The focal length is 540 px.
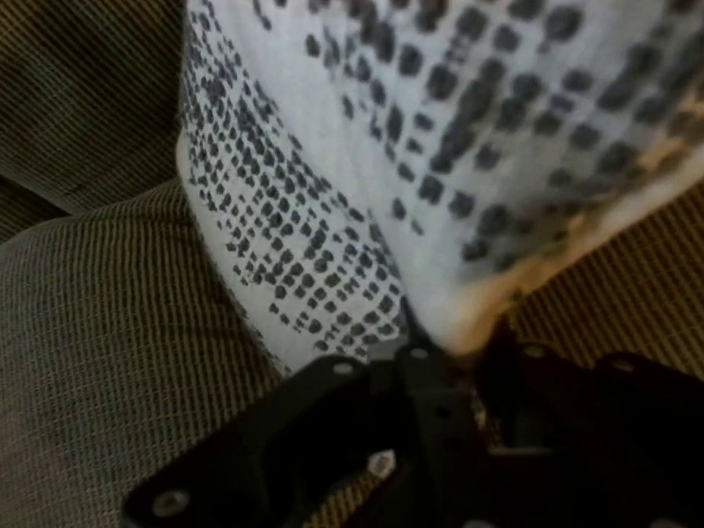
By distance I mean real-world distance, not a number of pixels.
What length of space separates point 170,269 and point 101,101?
0.446 feet

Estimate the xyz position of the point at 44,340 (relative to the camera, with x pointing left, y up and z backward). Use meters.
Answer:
(0.198, -0.049, -0.346)

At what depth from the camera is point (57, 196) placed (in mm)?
435

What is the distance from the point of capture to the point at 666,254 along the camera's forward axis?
0.265m

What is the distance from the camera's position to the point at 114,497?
0.291m

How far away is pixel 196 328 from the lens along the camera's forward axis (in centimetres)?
32.2

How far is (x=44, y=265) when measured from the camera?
37.6 centimetres

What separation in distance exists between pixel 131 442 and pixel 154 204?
16.7cm

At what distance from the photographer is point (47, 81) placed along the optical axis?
364 millimetres

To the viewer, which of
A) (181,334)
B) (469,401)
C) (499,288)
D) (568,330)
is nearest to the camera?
(469,401)

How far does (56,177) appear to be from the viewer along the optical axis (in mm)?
418

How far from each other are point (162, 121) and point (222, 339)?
185 millimetres

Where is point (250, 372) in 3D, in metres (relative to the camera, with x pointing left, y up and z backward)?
(0.057, -0.061, -0.303)

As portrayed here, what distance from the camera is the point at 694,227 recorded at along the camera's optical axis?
0.262 meters

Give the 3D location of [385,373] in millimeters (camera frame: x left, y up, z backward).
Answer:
(-8, -26, -127)

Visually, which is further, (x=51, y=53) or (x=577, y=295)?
(x=51, y=53)

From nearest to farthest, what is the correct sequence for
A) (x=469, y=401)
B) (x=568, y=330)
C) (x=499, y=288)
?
1. (x=469, y=401)
2. (x=499, y=288)
3. (x=568, y=330)

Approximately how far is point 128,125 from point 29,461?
0.236 m

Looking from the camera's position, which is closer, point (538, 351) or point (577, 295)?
point (538, 351)

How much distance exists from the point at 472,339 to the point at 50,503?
291 millimetres

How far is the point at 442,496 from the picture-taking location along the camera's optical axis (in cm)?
7.4

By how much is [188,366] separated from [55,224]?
184 mm

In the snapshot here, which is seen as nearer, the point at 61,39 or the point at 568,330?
the point at 568,330
